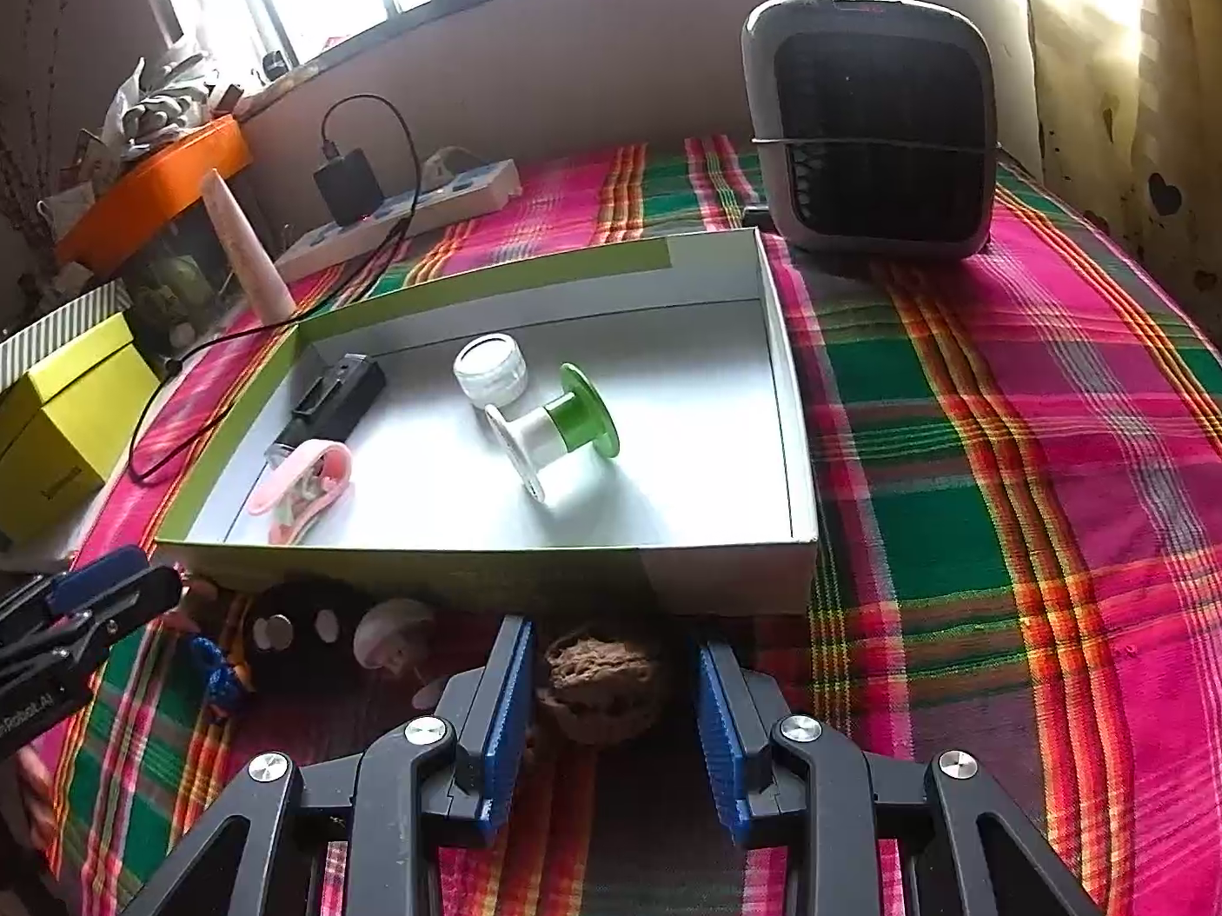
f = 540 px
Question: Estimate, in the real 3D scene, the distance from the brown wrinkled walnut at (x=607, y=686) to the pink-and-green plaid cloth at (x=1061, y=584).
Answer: 130 mm

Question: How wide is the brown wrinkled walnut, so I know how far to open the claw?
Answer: 27 mm

